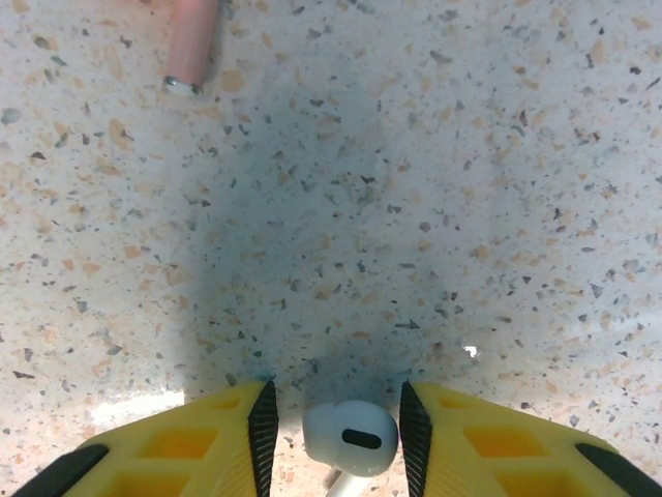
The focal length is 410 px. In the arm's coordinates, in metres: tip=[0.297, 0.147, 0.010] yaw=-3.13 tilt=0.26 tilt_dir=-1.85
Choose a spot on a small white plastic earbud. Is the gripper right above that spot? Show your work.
Small white plastic earbud: at (350, 437)
Spot straight below the gripper: (338, 403)
Gap right in the image ≈ 0.001 m
Gap up in the image ≈ -0.002 m
Image right, in the arm's axes = (cos(yaw), sin(yaw)) = (cos(-3.13), sin(-3.13)) = (-1.000, -0.012)
Image up, in the arm's axes = (-sin(yaw), cos(yaw)) = (0.012, -1.000)
Move = gap right · image right + gap up · image up = 0.001 · (-1.000, -0.012) + (-0.002) · (0.012, -1.000) = (-0.001, 0.002) m
New position = tip + move = (0.297, 0.147) + (-0.001, 0.002) = (0.296, 0.149) m
Distance to move = √((-0.001)² + 0.002²) = 0.002 m
Lined up (within 0.02 m)? 0.002 < 0.02, so yes
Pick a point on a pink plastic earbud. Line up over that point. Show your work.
Pink plastic earbud: at (191, 41)
Spot straight below the gripper: (338, 403)
Gap right in the image ≈ -0.026 m
Gap up in the image ≈ 0.075 m
Image right, in the arm's axes = (cos(yaw), sin(yaw)) = (cos(-3.13), sin(-3.13)) = (-1.000, -0.012)
Image up, in the arm's axes = (-sin(yaw), cos(yaw)) = (0.012, -1.000)
Move = gap right · image right + gap up · image up = -0.026 · (-1.000, -0.012) + 0.075 · (0.012, -1.000) = (0.027, -0.075) m
New position = tip + move = (0.297, 0.147) + (0.027, -0.075) = (0.324, 0.072) m
Distance to move = √(0.027² + (-0.075)²) = 0.080 m
Lined up before moving (within 0.02 m)? 0.080 ≥ 0.02, so no
